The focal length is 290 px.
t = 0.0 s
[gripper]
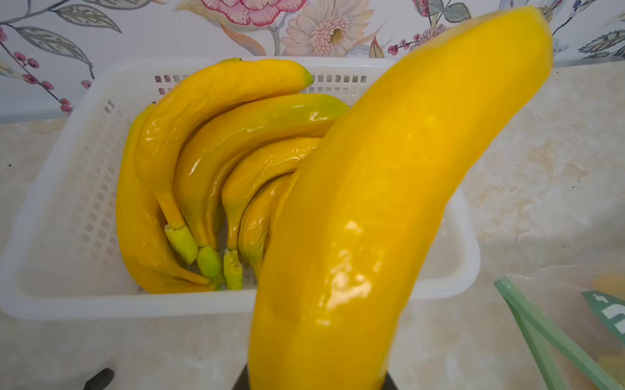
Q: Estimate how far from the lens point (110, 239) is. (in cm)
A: about 28.2 centimeters
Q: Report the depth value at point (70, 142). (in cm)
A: about 26.1 centimeters
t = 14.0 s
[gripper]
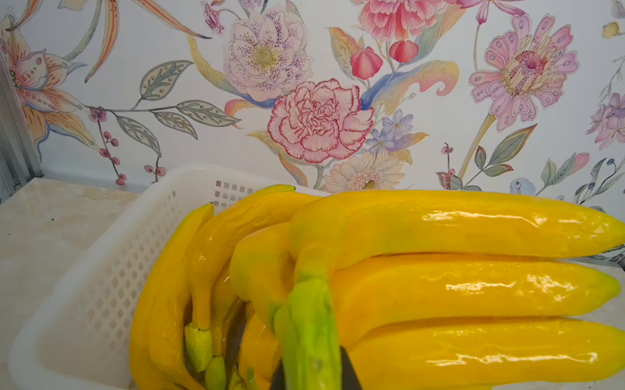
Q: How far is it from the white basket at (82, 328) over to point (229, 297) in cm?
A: about 10.9 centimeters
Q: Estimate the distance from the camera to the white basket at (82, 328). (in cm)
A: about 22.6 centimeters
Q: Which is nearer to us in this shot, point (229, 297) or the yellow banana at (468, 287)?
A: the yellow banana at (468, 287)
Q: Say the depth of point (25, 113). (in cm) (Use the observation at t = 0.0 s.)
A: about 44.9 centimeters
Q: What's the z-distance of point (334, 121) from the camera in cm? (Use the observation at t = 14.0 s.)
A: about 44.8 centimeters
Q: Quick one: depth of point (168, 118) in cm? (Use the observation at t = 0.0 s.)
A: about 21.9 centimeters
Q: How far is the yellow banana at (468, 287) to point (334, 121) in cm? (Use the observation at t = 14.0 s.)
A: about 34.1 centimeters
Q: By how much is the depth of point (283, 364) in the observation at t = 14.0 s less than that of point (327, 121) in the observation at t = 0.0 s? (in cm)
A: 19.8 centimeters
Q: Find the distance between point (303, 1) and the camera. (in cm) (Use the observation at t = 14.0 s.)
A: about 36.4 centimeters
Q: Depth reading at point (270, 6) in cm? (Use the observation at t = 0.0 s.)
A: about 39.9 centimeters
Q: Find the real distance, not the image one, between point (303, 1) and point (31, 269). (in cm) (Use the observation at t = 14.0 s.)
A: about 43.5 centimeters
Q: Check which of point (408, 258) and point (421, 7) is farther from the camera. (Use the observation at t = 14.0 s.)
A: point (421, 7)
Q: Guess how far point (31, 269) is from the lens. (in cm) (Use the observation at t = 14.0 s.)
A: about 33.9 centimeters
